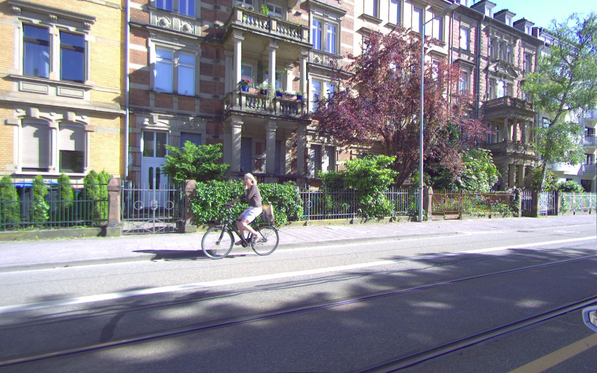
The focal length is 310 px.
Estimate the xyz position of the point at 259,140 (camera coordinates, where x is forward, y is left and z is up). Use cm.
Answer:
(1659, 223, 254)

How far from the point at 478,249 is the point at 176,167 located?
1007 cm

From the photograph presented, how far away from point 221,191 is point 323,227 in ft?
12.1

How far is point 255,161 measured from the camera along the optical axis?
16.6 metres

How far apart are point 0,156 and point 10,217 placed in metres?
6.06

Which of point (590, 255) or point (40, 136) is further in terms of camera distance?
point (40, 136)

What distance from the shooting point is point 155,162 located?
14690 millimetres

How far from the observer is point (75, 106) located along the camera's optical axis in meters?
12.7

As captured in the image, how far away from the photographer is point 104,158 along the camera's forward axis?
13306mm

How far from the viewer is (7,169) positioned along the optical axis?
11876mm

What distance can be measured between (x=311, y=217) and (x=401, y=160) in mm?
5961

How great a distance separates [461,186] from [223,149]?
14258mm

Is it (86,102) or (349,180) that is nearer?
(349,180)

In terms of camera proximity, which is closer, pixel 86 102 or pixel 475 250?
pixel 475 250

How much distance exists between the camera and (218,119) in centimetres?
1548

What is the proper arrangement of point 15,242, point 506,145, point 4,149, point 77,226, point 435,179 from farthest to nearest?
point 506,145 > point 435,179 > point 4,149 > point 77,226 > point 15,242

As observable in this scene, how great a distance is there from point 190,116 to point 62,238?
8.54 metres

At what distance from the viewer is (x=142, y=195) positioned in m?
14.5

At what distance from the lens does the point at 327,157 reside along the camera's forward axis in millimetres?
19094

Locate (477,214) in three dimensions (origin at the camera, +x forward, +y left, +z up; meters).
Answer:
(16.20, -9.36, -1.30)

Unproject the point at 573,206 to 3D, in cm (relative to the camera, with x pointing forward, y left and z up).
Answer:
(2150, -1914, -121)

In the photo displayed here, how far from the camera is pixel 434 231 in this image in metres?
11.0

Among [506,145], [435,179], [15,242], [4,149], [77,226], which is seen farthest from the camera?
[506,145]
